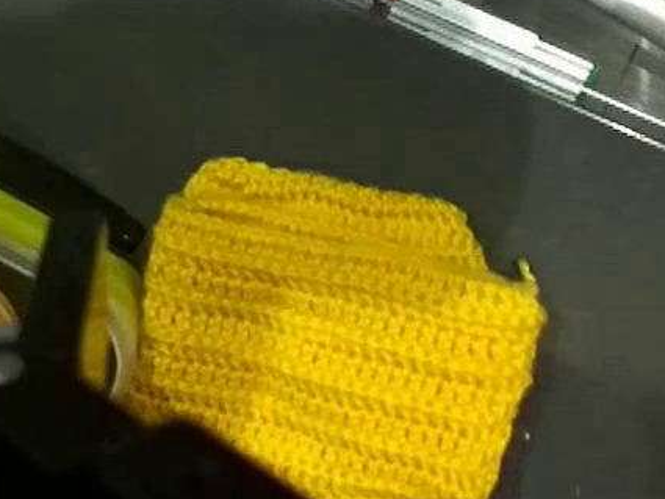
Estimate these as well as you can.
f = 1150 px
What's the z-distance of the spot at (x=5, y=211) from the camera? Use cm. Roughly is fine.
Close to 52 cm.

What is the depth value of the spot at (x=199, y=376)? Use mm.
Around 525 mm.

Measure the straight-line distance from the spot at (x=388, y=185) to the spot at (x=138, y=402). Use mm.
It's about 154 mm.

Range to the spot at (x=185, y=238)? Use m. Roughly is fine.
Its depth is about 0.51 m.

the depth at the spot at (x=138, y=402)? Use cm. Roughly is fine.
Roughly 54 cm from the viewpoint.

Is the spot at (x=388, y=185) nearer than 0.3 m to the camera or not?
No

